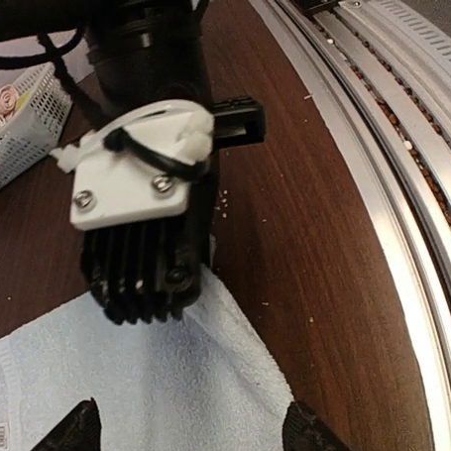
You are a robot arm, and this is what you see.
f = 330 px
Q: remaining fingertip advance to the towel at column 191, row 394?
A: approximately 8.4 cm
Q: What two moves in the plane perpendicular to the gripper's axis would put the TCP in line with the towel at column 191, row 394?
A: right by 0.1 cm, then down by 8.4 cm
